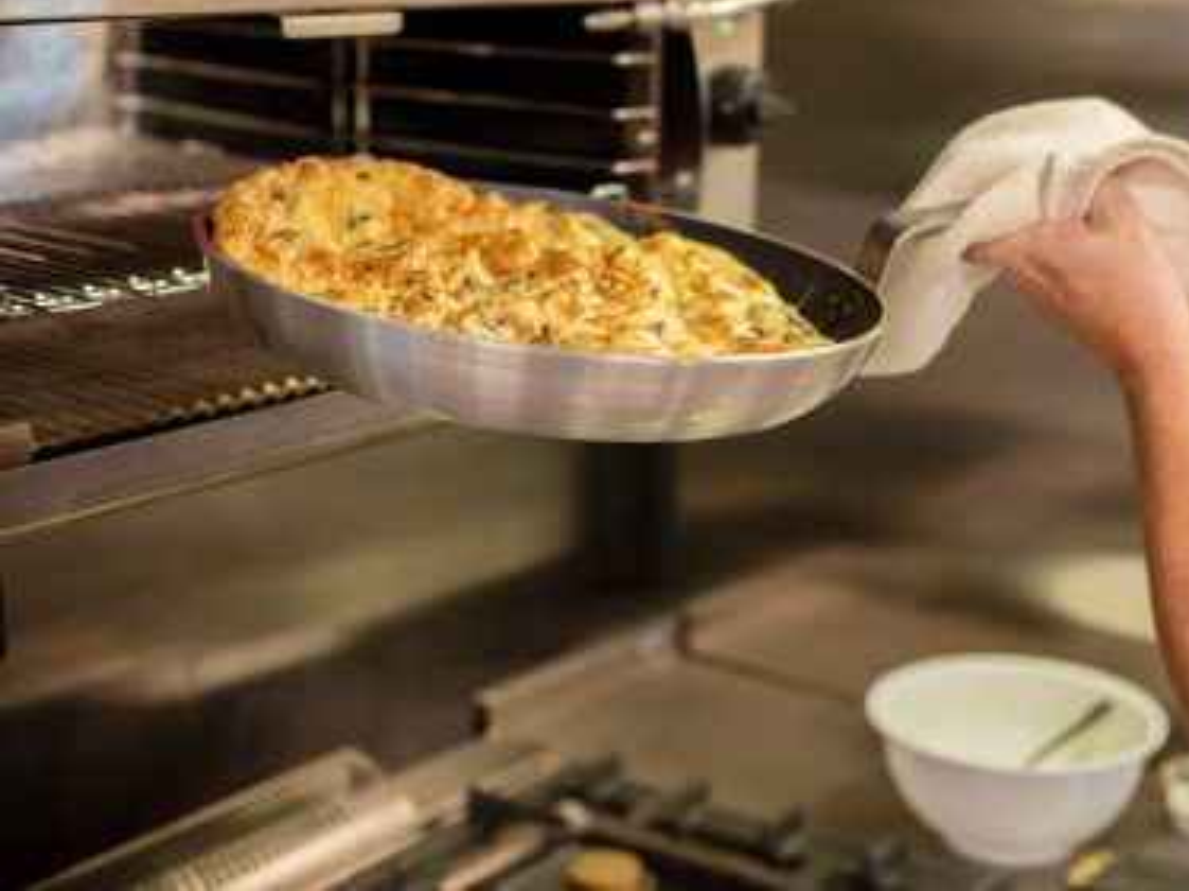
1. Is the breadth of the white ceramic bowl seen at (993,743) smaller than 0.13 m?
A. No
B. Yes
A. No
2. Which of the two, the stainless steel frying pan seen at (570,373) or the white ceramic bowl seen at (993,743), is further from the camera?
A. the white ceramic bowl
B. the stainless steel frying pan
A. the white ceramic bowl
